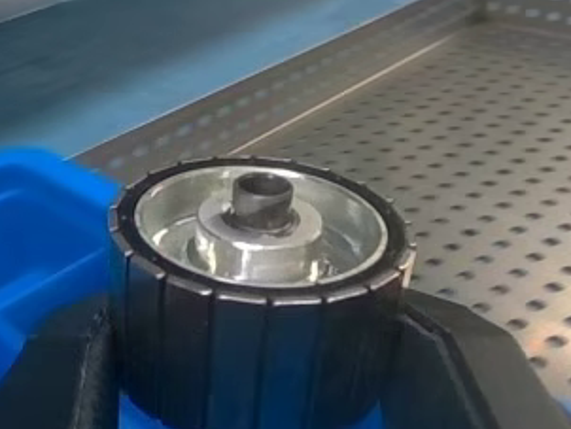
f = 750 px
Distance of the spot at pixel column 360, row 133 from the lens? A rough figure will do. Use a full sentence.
Relative to the camera, the spot at pixel column 360, row 133 sits at a depth of 45 cm.

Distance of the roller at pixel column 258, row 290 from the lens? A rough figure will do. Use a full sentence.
Relative to the camera, the roller at pixel column 258, row 290 sits at a depth of 8 cm.

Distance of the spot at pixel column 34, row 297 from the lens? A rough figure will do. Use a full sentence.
Relative to the camera, the spot at pixel column 34, row 297 sits at a depth of 25 cm.

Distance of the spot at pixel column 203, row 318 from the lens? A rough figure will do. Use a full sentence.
Relative to the camera, the spot at pixel column 203, row 318 sits at a depth of 8 cm.

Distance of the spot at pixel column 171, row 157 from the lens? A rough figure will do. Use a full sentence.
Relative to the camera, the spot at pixel column 171, row 157 sits at a depth of 40 cm.

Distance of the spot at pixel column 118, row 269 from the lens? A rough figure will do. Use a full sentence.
Relative to the camera, the spot at pixel column 118, row 269 sits at a depth of 8 cm.

